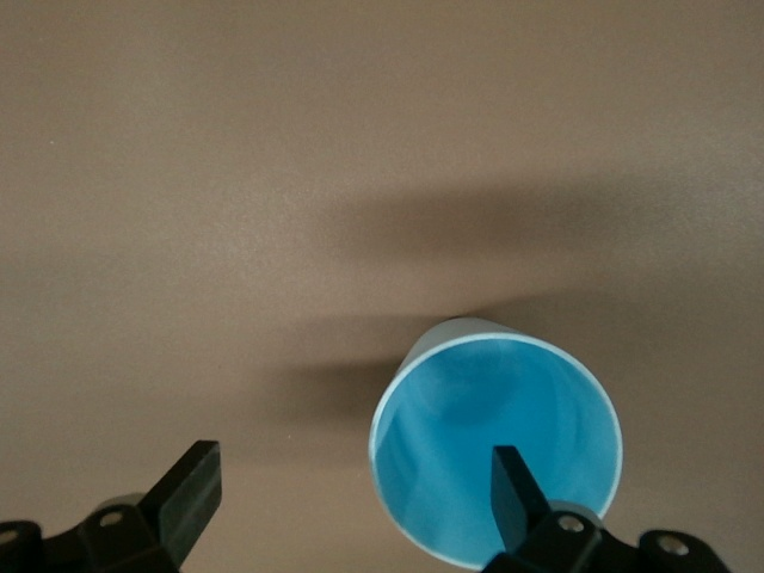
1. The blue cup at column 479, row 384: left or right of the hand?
Right
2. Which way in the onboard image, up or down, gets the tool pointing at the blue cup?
Up
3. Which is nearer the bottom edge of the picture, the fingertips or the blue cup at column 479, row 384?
The fingertips
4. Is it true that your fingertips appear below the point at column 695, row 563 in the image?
No
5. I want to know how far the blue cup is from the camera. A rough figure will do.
217 millimeters
